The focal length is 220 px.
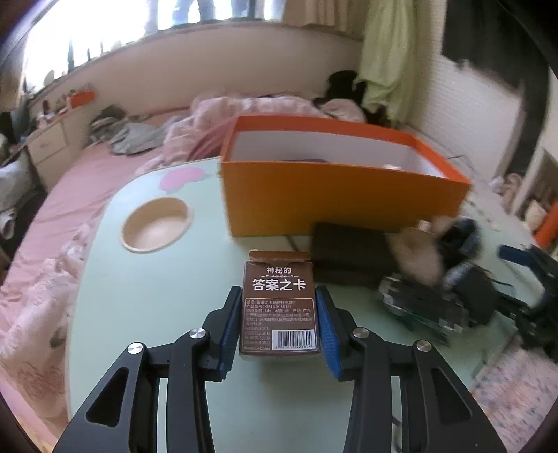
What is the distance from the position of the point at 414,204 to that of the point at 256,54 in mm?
1445

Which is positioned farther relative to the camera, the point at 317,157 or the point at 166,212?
the point at 317,157

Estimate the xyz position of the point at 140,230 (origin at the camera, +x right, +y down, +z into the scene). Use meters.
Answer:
(-0.140, -0.008, 0.190)

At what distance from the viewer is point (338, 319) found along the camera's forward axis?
0.274 ft

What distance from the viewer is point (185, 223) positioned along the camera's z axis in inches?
7.49

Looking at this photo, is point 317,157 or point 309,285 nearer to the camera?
point 309,285

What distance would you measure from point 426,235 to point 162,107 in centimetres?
161.2

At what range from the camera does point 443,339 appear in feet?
0.362

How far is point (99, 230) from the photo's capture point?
0.180 m

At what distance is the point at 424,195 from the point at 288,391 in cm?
18.1

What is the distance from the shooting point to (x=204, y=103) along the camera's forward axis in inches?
23.39

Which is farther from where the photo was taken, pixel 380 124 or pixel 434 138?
pixel 380 124

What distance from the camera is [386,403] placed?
4.1 centimetres

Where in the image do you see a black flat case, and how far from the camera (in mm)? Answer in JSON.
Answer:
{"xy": [348, 254], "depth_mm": 139}

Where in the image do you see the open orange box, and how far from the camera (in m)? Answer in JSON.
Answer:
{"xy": [335, 201], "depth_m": 0.155}

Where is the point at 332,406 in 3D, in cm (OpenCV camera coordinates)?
(3.0, 9.4, 9.0)

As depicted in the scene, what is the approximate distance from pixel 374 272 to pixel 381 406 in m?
0.105

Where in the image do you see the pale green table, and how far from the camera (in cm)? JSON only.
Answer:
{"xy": [146, 306], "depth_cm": 13.0}

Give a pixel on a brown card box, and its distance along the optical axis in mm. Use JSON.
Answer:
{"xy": [279, 306], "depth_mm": 102}

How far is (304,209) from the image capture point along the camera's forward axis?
15.7cm

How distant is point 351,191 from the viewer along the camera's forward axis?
149 millimetres

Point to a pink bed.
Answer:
[62,195]
